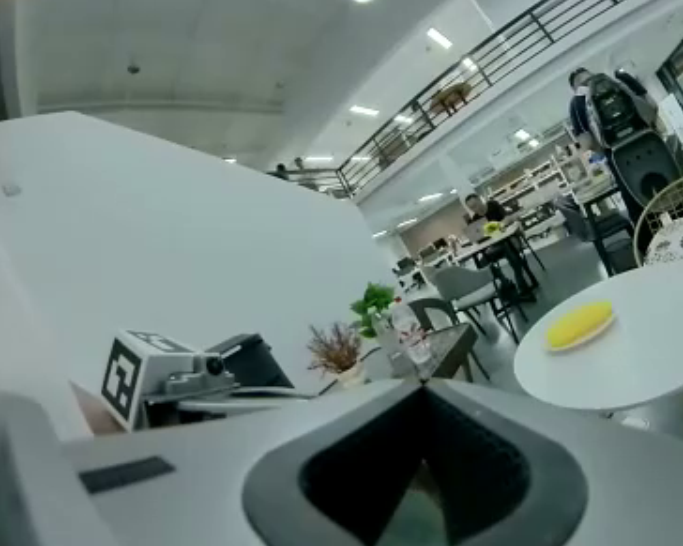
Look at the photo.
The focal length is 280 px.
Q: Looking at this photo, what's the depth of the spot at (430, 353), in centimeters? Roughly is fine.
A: That's 98 cm.
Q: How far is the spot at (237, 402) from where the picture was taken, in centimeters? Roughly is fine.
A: I'd say 22 cm.
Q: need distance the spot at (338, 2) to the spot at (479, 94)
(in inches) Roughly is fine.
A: Straight line: 118 in.
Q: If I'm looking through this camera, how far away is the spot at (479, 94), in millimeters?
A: 3759 mm.
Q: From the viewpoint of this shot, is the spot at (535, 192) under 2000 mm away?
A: No
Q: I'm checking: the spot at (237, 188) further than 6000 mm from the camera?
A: No
